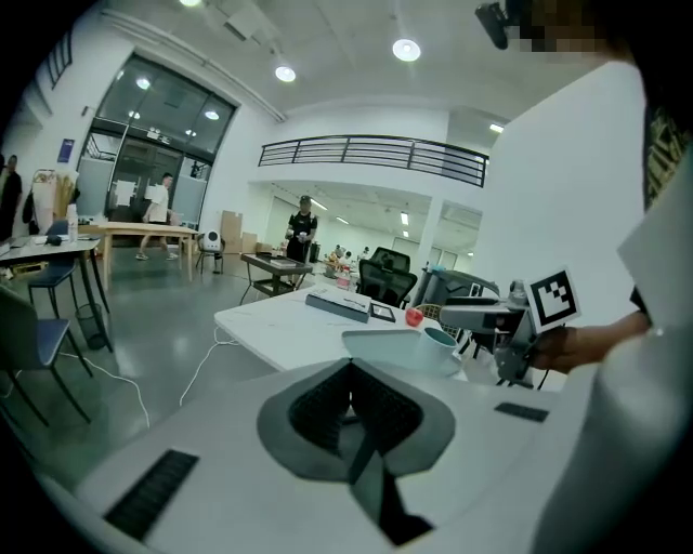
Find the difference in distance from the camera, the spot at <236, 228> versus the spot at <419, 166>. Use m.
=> That's about 1.6 metres.
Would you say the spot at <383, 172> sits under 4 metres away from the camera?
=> yes
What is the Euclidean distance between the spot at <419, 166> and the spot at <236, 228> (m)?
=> My estimate is 5.1 metres.
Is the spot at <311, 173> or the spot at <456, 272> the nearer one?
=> The spot at <456, 272> is nearer the lens.
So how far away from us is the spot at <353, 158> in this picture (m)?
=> The camera is 3.3 metres from the spot at <353, 158>.
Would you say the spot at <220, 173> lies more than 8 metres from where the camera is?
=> no
